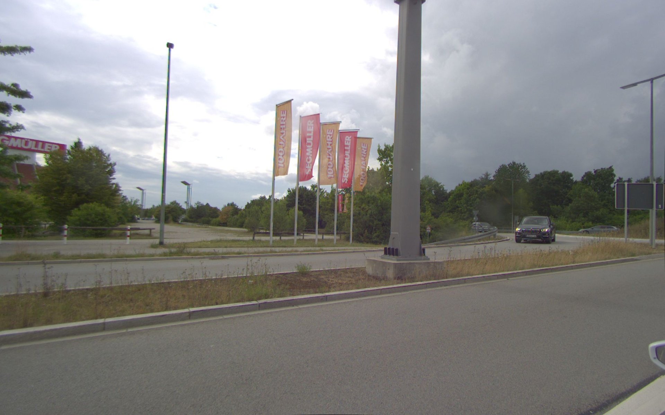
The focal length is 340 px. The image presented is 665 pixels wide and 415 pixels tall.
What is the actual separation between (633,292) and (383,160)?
2721 centimetres

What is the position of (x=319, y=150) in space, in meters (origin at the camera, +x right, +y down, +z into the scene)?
(-1.03, -3.84, 23.02)

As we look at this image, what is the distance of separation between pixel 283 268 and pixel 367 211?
23299 mm

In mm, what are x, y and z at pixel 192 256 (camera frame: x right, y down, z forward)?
(-4587, 1424, 10957)

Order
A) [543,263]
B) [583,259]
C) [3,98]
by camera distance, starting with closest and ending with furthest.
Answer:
[543,263] < [583,259] < [3,98]

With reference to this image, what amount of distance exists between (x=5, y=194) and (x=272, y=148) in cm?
1905

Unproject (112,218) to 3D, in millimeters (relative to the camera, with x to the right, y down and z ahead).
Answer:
(-17514, 651, 26801)

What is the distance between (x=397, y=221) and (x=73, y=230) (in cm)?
2599

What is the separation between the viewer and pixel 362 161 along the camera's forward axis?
1030 inches

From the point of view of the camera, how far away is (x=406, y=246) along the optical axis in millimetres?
7772

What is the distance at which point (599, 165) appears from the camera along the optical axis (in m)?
75.0

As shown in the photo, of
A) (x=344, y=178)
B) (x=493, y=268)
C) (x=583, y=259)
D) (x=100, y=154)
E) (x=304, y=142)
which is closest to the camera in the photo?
(x=493, y=268)

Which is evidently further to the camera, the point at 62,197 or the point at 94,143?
the point at 94,143

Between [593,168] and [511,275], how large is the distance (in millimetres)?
86583

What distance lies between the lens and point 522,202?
71480 mm

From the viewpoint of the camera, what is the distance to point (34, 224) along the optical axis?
23559 mm

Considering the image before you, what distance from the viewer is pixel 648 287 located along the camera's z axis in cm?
673

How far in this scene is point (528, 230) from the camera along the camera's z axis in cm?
2001

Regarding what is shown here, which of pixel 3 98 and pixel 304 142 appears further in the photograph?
pixel 304 142

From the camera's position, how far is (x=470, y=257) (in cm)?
988

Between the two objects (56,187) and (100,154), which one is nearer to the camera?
(56,187)

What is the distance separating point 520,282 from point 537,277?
817mm

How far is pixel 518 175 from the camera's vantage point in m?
76.1
